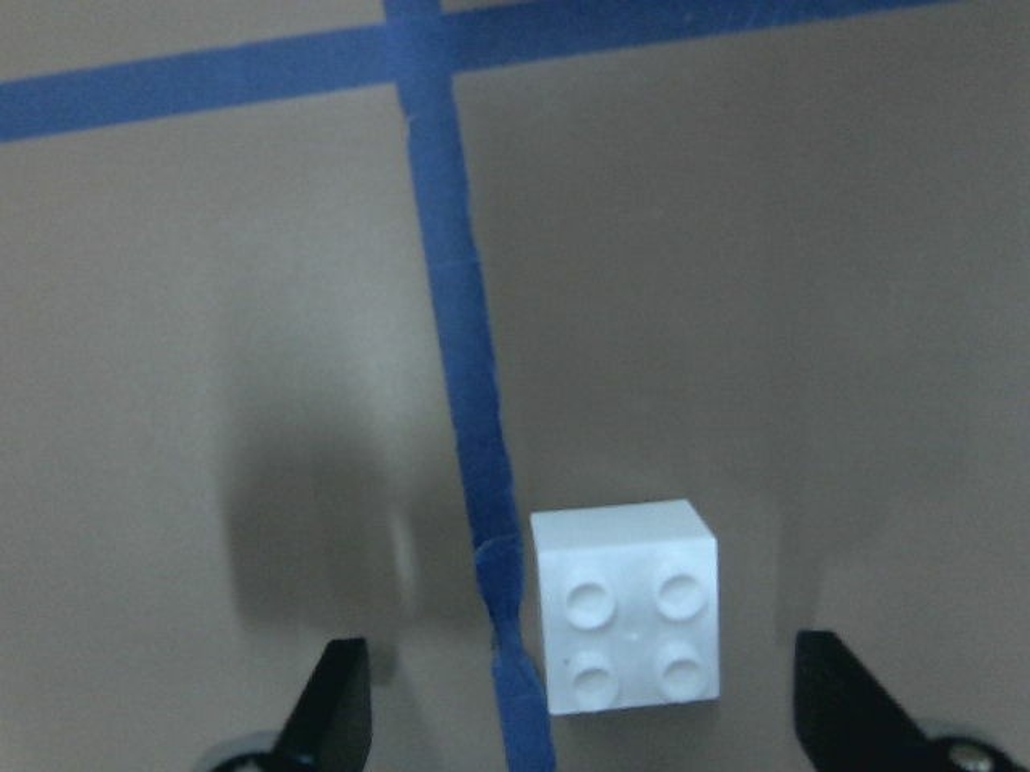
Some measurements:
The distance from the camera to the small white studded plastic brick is 14cm.
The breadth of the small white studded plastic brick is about 3cm.
